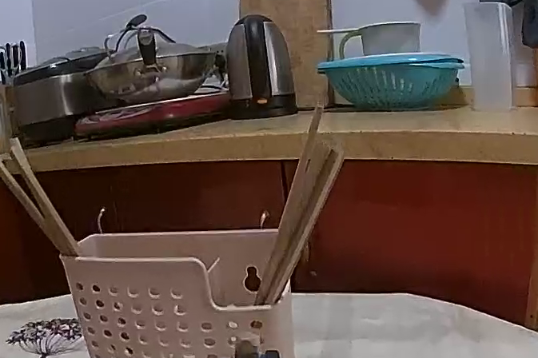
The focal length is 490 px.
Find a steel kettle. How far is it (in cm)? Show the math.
Position in the image: (260, 72)
Opposite edges: (227, 68), (290, 63)
Apparent span = sqrt((290 - 227)**2 + (68 - 63)**2) = 63 px
Real span ~ 13.7 cm
Distance = focal length * real span / apparent span = 490 * 13.7 / 63 = 106.6 cm
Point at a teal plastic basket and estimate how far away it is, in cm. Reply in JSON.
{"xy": [370, 82], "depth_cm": 89.0}
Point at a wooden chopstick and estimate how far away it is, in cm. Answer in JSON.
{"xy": [41, 194], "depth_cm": 35.4}
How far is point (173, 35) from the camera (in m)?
1.37
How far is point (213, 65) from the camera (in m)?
1.09
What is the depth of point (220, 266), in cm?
41.0
